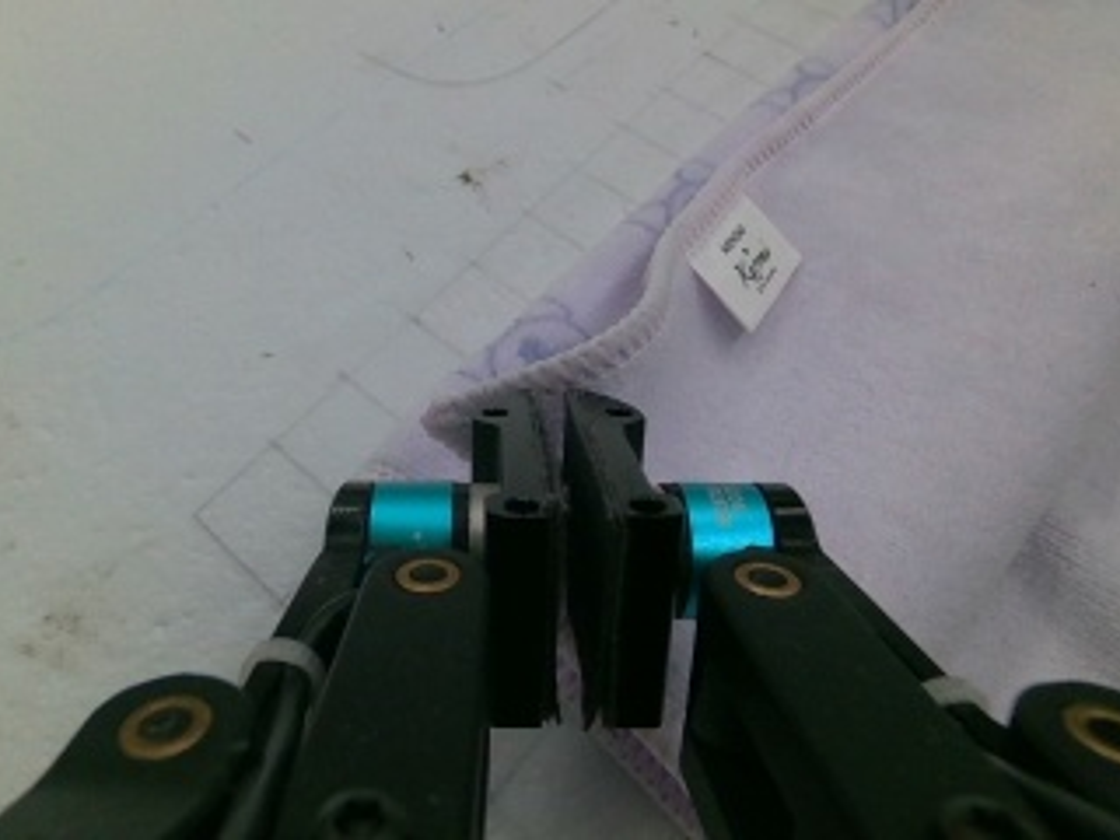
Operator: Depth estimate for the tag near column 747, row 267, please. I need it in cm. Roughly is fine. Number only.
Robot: 17
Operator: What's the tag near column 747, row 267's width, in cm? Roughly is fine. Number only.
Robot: 2
